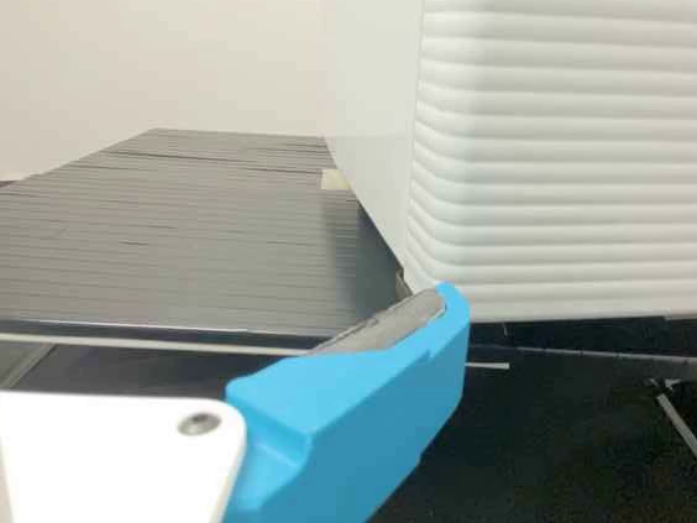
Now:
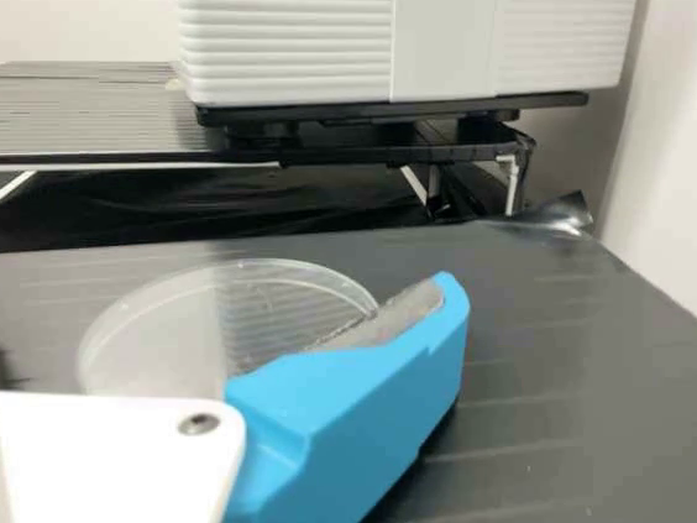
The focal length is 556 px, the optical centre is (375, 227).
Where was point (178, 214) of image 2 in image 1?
hidden
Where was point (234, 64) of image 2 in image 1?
[511, 264]
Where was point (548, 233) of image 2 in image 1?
out of view
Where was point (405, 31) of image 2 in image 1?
out of view
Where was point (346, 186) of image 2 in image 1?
hidden
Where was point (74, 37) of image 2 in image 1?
[216, 101]
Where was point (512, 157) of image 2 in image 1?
out of view
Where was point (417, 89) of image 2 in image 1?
out of view
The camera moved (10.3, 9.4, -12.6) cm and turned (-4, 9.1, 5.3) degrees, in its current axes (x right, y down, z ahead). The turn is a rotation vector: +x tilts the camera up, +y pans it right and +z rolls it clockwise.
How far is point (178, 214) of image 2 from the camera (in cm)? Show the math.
Same point in image 1: hidden, so can't triangulate
Estimated depth ≈ 72.7 cm
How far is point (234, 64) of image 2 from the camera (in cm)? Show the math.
Same point in image 1: (511, 264)
Lens distortion: small
With the camera's turn undone = (511, 264) rotated by (4, -9.1, -5.3) degrees = (421, 216)
Parallax in x = 421 - 234 = 187 px
Pixels from centre = 421 - 375 = 46 px
Depth = (focal length × move right - pixels from centre × move ahead) / parallax = (556 × 10.3 - 46 × (-12.6)) / 187 = (5726.8 - (-579.6)) / 187 = 6306.4 / 187 = 33.7 cm
